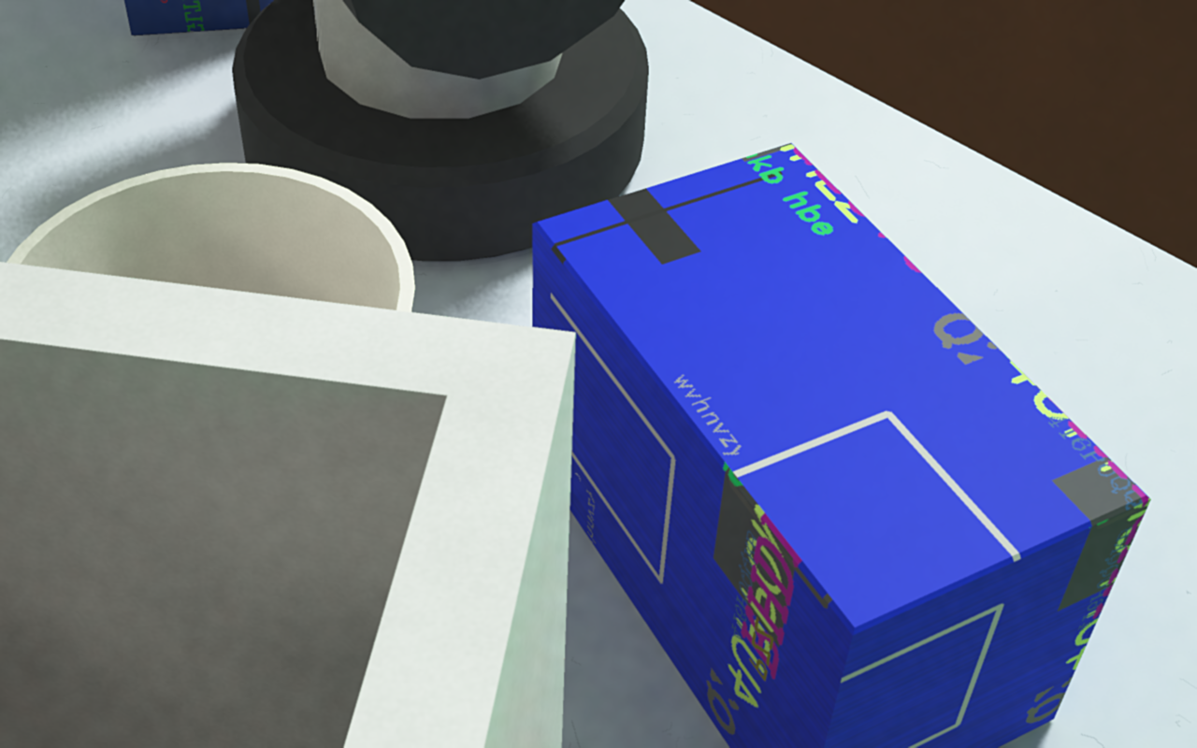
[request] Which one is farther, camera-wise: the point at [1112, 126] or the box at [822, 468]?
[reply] The point at [1112, 126]
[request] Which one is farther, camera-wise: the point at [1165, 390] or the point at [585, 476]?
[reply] The point at [1165, 390]
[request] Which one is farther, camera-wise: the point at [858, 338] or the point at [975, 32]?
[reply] The point at [975, 32]
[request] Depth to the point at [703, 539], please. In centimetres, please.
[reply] Around 32.3 centimetres
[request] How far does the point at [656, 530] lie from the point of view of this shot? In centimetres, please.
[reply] Around 34.5 centimetres
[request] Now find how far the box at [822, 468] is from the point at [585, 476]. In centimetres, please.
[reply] Around 8.7 centimetres
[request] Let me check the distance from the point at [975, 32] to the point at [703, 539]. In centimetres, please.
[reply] Around 51.8 centimetres
